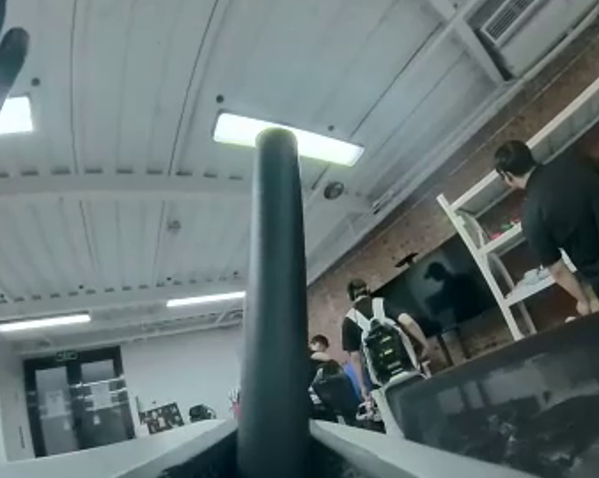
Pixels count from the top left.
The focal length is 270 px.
(1) Checking: how far is the spot at pixel (412, 261) from my camera right now?
Solution: 2.84 m.
(2) Need depth of the spot at pixel (119, 372) from the camera.
Solution: 4.06 m.
(3) Estimate how far from the lens the spot at pixel (406, 110) is.
Solution: 2.63 m.
